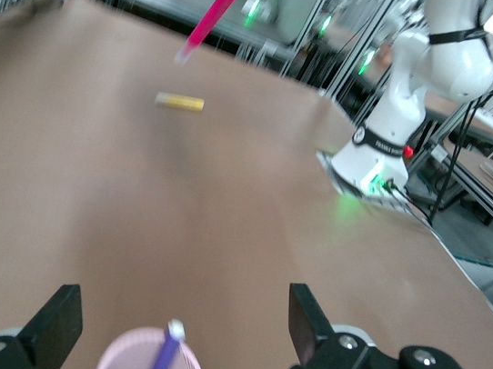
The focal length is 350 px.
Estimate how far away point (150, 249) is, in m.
0.505
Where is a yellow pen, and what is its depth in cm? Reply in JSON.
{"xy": [180, 102], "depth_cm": 91.5}
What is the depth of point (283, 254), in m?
0.604
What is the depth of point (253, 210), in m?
0.673
